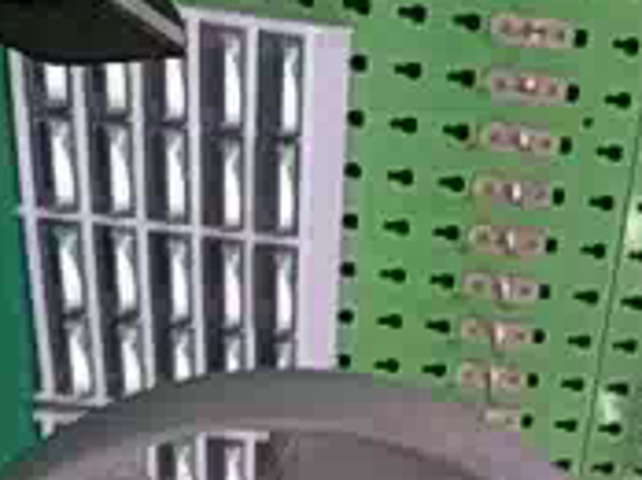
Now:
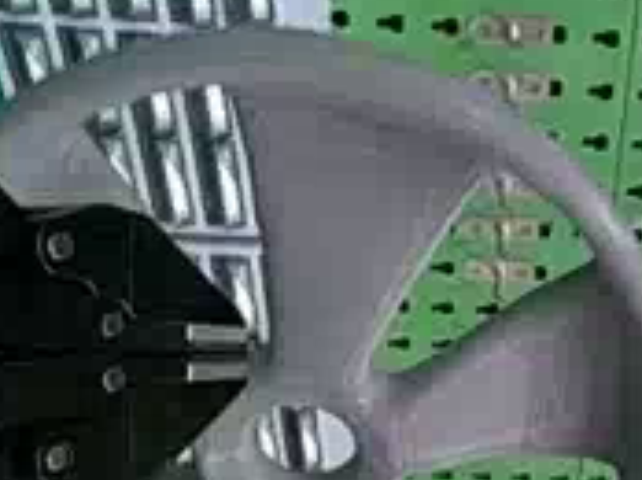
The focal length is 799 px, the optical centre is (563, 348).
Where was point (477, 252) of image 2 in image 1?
hidden
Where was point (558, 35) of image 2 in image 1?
[550, 246]
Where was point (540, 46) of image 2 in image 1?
[533, 255]
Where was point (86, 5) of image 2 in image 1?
[125, 206]
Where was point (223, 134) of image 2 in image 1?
[235, 325]
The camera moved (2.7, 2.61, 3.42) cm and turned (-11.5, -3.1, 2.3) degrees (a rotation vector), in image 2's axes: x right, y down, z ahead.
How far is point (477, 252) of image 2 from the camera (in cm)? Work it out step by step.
Same point in image 1: hidden, so can't triangulate
Estimated depth: about 85.3 cm
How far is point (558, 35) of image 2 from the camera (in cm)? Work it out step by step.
Same point in image 1: (550, 246)
Lens distortion: small
Corrected for the turn = (550, 246) rotated by (11.5, 3.1, -2.3) degrees = (586, 76)
Parallax in y = 76 - 35 = 41 px
Pixels from centre = 76 - 348 = -272 px
Depth = (focal length * move down - pixels from centre * move ahead) / parallax = (799 * 2.61 - (-272) * 3.42) / 41 = (2085.39 - (-930.24)) / 41 = 3015.63 / 41 = 73.6 cm
